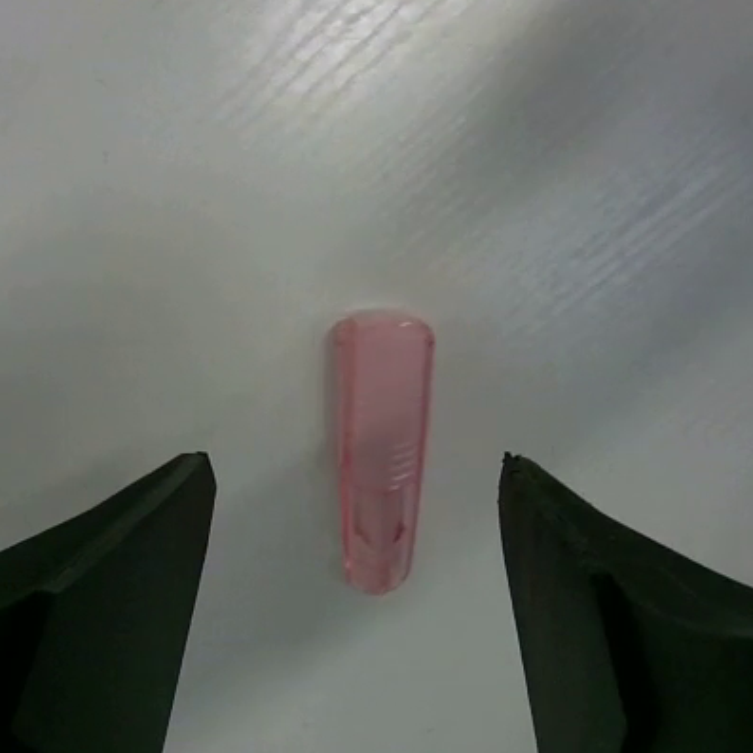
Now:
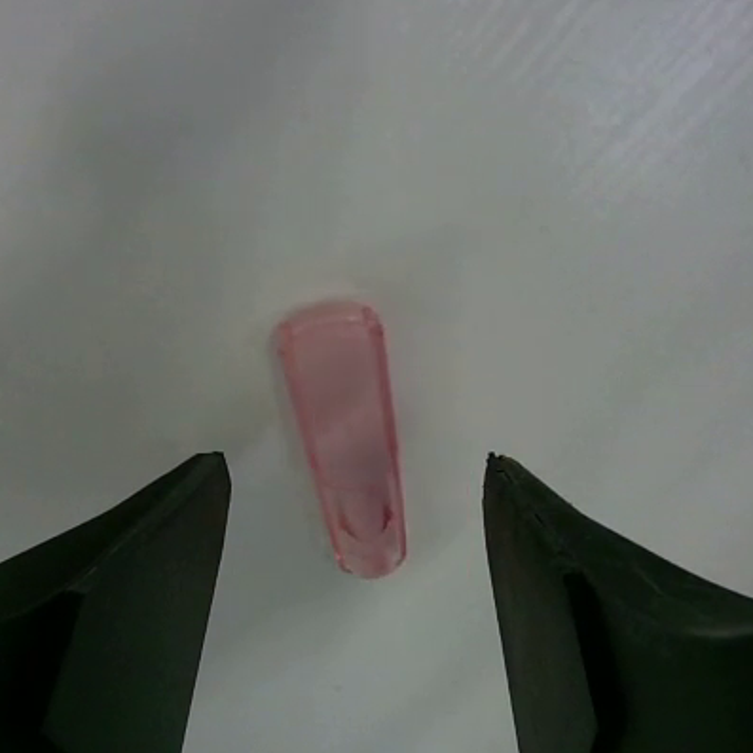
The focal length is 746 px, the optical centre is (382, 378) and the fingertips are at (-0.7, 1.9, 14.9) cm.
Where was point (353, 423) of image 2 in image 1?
[391, 429]
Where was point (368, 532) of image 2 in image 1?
[382, 541]
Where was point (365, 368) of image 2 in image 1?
[411, 377]
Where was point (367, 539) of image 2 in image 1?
[379, 549]
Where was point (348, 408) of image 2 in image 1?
[388, 413]
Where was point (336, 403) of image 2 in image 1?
[377, 407]
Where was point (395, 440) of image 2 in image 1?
[424, 451]
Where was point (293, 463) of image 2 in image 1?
[320, 465]
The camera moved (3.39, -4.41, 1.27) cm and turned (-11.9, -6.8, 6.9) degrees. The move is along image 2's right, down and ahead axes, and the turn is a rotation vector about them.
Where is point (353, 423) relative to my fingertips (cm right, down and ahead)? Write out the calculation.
Match in image 1: (391, 429)
Lens distortion: small
Corrected for the turn = (391, 429) rotated by (11.9, 6.8, -6.9) degrees = (477, 266)
Shift in y = 266 - 423 = -157 px
Pixels from centre = 266 - 378 = -112 px
Depth = (focal length * move down - pixels from centre * move ahead) / shift = (746 * (-4.41) - (-112) * 1.27) / (-157) = (-3289.86 - (-142.24)) / (-157) = -3147.62 / (-157) = 20.0 cm
Right of the camera = (x - centre x) * depth / focal length = (353 - 382) * 20.0 / 746 = -0.8 cm
Down from the camera = (y - centre y) * depth / focal length = (423 - 378) * 20.0 / 746 = 1.2 cm
Offset = (right, down, depth) - fingertips = (-0.8, 1.2, 20.0) - (-0.7, 1.9, 14.9) = (-0.1, -0.7, 5.1) cm
Would the fingertips close on that exact spot? no
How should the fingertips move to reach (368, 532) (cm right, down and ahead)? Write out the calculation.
Match in image 1: (382, 541)
Lens distortion: small
Corrected for the turn = (382, 541) rotated by (11.9, 6.8, -6.9) degrees = (480, 378)
Shift in y = 378 - 532 = -154 px
Pixels from centre = 378 - 378 = 0 px
Depth = (focal length * move down - pixels from centre * move ahead) / shift = (746 * (-4.41) - 0 * 1.27) / (-154) = (-3289.86 - 0) / (-154) = -3289.86 / (-154) = 21.4 cm
Right of the camera = (x - centre x) * depth / focal length = (368 - 382) * 21.4 / 746 = -0.4 cm
Down from the camera = (y - centre y) * depth / focal length = (532 - 378) * 21.4 / 746 = 4.4 cm
Offset = (right, down, depth) - fingertips = (-0.4, 4.4, 21.4) - (-0.7, 1.9, 14.9) = (0.3, 2.5, 6.5) cm
Would the fingertips close on that exact spot? no
